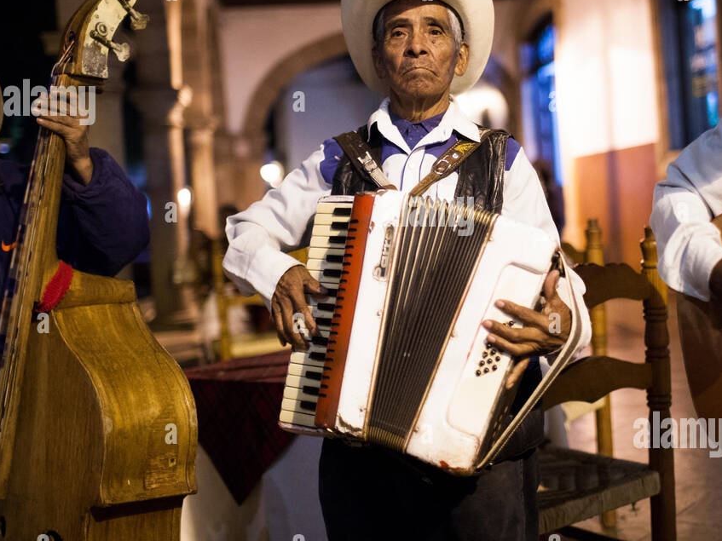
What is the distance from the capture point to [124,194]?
1936 mm

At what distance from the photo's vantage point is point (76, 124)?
1790 millimetres

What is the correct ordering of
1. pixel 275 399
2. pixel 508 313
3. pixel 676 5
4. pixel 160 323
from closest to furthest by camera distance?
pixel 508 313 → pixel 275 399 → pixel 676 5 → pixel 160 323

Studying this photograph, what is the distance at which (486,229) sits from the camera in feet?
4.99

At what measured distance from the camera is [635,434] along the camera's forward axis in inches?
171

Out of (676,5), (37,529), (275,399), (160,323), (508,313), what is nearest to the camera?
(508,313)

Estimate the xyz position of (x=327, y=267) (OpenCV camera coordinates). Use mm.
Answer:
(-64, -7, 1652)

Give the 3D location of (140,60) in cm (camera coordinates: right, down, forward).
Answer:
(-239, -228, 925)

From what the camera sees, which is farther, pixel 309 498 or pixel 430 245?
pixel 309 498

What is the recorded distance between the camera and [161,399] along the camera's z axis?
174 centimetres

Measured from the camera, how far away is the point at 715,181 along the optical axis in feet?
5.06

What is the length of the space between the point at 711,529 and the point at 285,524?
68.7 inches

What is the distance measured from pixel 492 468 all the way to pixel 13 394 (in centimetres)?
100

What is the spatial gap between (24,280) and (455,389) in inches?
35.8

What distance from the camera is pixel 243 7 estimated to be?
47.5 ft

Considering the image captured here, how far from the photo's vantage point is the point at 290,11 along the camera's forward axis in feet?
47.1

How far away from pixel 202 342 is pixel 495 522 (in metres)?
6.52

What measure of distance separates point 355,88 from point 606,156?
13784 mm

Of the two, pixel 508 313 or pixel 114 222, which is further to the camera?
pixel 114 222

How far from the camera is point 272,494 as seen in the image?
2.70 metres

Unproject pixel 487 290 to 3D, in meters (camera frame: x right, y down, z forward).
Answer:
(0.23, 0.04, 1.52)

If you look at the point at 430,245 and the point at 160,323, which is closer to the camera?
the point at 430,245

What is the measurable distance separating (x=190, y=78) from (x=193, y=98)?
332 mm
